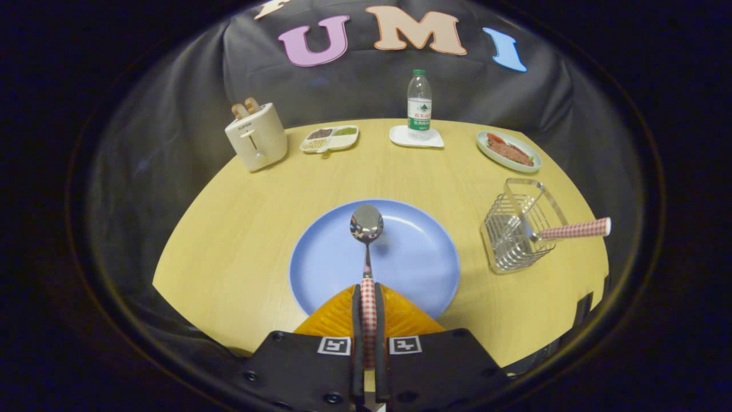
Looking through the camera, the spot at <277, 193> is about 14.1 inches away.
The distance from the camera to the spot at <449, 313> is 6.9 inches.
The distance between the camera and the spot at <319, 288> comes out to 8.1 inches.
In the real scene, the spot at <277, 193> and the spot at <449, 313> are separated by 15.2 inches, point to point.
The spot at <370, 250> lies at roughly 9.5 inches from the camera.
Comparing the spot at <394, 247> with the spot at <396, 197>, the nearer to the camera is the spot at <394, 247>.
